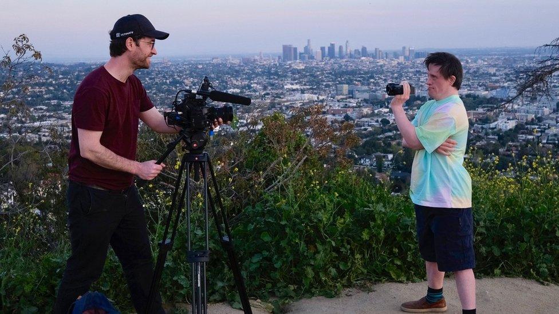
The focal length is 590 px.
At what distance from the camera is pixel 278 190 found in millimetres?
5965

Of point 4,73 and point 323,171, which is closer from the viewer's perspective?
point 323,171

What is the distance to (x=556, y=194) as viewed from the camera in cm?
542

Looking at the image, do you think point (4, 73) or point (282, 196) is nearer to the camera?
point (282, 196)

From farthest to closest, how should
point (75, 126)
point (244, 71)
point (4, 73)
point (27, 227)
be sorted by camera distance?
point (244, 71), point (4, 73), point (27, 227), point (75, 126)

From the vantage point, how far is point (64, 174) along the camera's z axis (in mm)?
6664

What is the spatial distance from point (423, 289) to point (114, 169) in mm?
2663

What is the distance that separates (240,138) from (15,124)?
10.1 feet

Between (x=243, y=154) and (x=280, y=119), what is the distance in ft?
1.84

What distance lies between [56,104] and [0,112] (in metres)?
1.14

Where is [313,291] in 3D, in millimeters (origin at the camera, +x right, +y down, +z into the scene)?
(267, 1057, 4582)

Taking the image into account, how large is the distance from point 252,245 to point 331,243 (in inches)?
25.0

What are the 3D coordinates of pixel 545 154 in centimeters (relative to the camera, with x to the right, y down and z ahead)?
(300, -3, 661)

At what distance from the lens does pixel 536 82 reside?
365 inches

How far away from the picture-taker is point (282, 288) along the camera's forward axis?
4.59 metres

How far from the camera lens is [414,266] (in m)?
4.93

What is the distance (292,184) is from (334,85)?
9.22m

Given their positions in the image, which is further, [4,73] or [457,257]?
[4,73]

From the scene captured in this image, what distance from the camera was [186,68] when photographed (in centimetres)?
1249

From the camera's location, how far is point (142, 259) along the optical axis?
382cm

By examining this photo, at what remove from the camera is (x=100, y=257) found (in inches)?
139

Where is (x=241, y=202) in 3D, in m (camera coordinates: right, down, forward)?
(-0.39, 0.46, 5.94)

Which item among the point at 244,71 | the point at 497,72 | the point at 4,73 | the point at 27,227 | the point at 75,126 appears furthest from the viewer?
the point at 497,72
